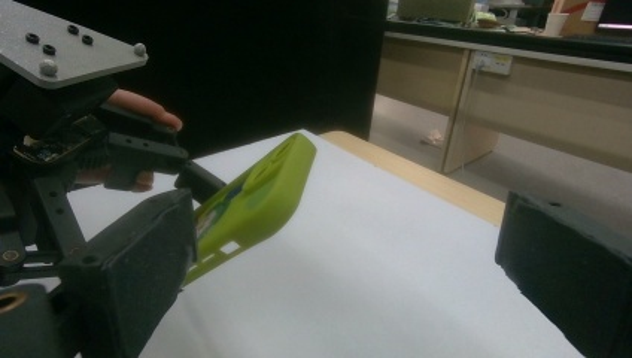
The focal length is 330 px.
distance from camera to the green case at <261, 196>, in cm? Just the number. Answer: 14.1
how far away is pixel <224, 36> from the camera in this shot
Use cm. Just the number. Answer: 112.7
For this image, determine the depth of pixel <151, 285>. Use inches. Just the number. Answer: 2.7
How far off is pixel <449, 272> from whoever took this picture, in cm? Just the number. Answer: 33.3
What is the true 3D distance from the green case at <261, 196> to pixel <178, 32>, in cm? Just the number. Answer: 105.5
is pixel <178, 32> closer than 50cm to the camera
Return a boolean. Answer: False
